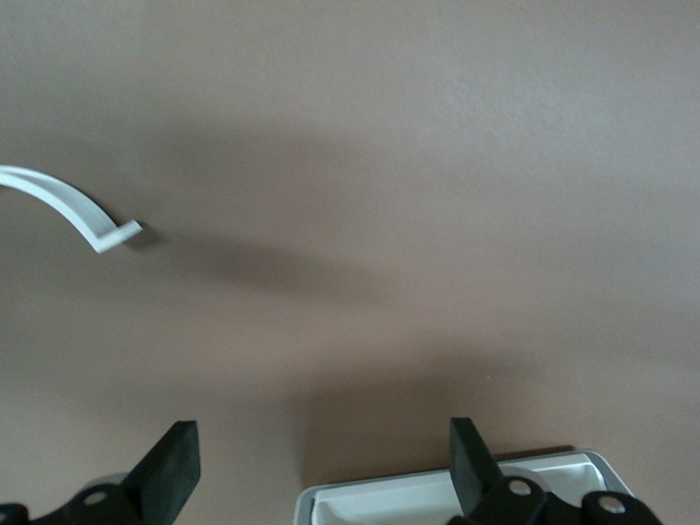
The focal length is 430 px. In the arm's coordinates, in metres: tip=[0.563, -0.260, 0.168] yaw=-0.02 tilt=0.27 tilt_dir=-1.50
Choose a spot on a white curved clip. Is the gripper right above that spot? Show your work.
White curved clip: pixel (73, 205)
Spot straight below the gripper: (333, 269)
Error right in the picture ≈ -0.177 m
Error up in the picture ≈ 0.057 m
Picture right, in the arm's axes = (cos(yaw), sin(yaw)) = (cos(-0.02), sin(-0.02)) = (1.000, -0.020)
Picture up, in the arm's axes = (-sin(yaw), cos(yaw)) = (0.020, 1.000)
Move = error right × picture right + error up × picture up = -0.177 × (1.000, -0.020) + 0.057 × (0.020, 1.000) = (-0.176, 0.061) m
New position = tip + move = (0.563, -0.260) + (-0.176, 0.061) = (0.387, -0.199) m
Length of the move = √((-0.176)² + 0.061²) = 0.186 m
Lined up (within 0.02 m)? 0.186 ≥ 0.02, so no
